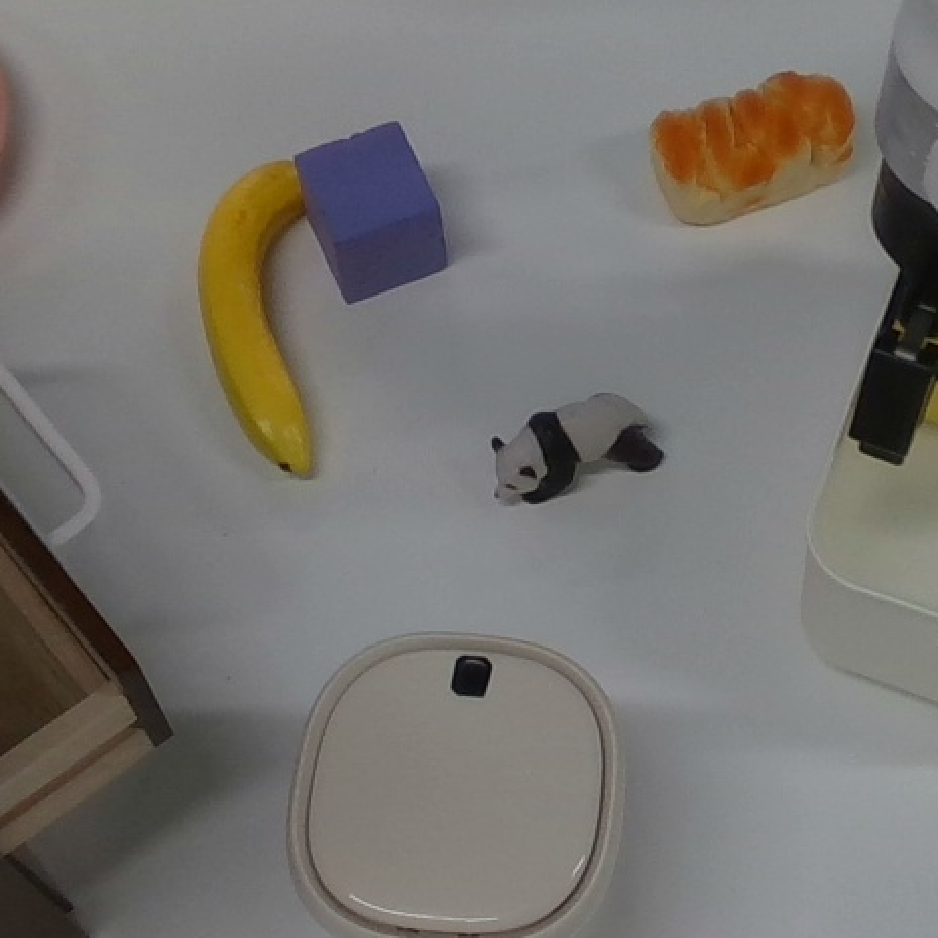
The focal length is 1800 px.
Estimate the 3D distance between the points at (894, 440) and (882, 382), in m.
0.033
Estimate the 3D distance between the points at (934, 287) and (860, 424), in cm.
7.1
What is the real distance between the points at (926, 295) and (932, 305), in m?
0.008
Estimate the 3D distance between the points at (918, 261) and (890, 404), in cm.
6.3
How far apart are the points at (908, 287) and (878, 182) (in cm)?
4.5
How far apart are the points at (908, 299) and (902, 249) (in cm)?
2.7
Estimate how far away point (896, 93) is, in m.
0.662
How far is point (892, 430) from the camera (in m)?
0.770
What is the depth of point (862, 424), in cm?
77.1
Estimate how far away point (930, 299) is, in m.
0.741
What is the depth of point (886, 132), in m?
0.684
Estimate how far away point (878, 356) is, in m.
0.735
